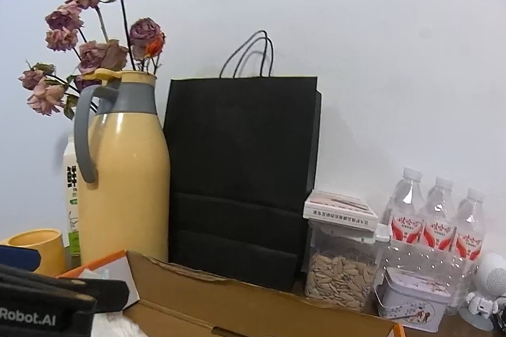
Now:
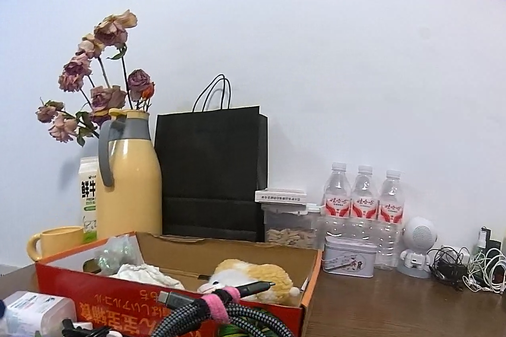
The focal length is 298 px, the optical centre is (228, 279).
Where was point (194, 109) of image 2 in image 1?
[222, 74]
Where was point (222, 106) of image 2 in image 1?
[261, 73]
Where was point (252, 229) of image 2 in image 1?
[294, 250]
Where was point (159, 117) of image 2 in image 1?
[173, 82]
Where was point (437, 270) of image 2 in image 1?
[502, 319]
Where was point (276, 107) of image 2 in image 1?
[334, 83]
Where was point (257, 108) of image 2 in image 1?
[313, 79]
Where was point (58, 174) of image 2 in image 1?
[53, 149]
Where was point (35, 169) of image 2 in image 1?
[30, 142]
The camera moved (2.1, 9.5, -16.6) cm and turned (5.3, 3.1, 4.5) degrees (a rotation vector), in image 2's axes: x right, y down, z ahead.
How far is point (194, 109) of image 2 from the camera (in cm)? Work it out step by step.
Match in image 1: (222, 74)
Lens distortion: too large to triangulate
Depth by eye ≈ 66.8 cm
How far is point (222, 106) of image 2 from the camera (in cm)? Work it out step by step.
Match in image 1: (261, 73)
Lens distortion: too large to triangulate
Depth by eye ≈ 64.9 cm
